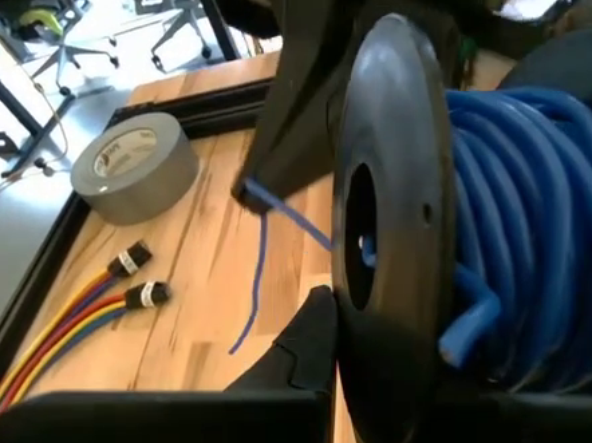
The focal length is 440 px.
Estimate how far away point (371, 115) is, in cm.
8.3
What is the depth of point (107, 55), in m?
3.116
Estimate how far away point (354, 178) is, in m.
0.096
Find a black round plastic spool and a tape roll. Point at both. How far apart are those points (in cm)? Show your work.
Black round plastic spool: at (395, 193), depth ≈ 7.5 cm
Tape roll: at (135, 163), depth ≈ 47.3 cm
Gap in the image plane ≈ 20.2 cm
Depth gap = 47.3 − 7.5 = 39.8 cm
Straight-line distance = √(gap in the image plane² + depth gap²) = √(20.2² + 39.8²) = 44.6 cm
